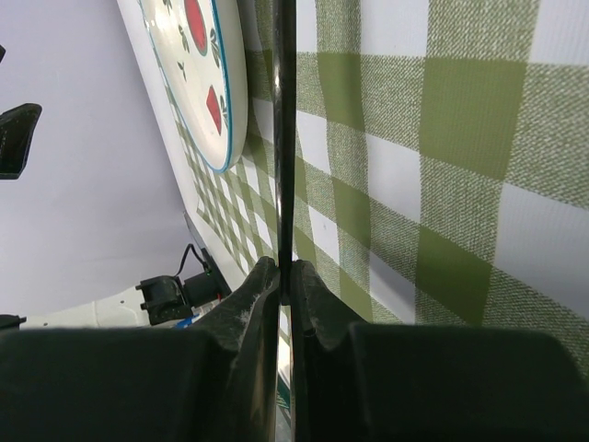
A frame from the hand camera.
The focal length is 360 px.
Query: Determine the distance from the spot at column 490, row 367 to the spot at column 190, row 201. Give it in metres.
Result: 0.743 meters
Query: Determine the distance from the spot at column 530, row 231 to the spot at column 559, row 410. Give it in metres.
Result: 0.058 meters
Query: Determine the distance from the spot at column 566, row 226 to the spot at column 105, row 293. Give it in metres.
Result: 1.058 meters
